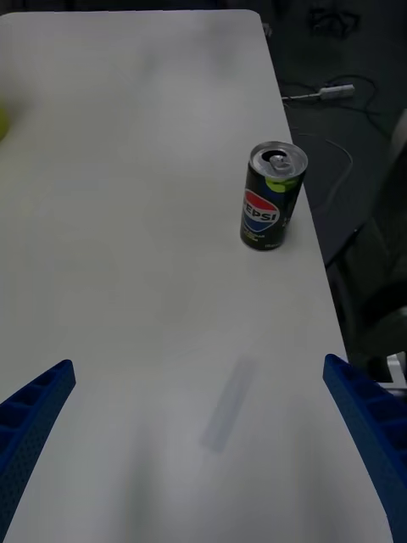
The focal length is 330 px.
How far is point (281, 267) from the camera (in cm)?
35.5
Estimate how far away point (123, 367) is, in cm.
29.5
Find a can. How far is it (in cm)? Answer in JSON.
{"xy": [270, 197], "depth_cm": 30.1}
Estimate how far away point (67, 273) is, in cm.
35.1
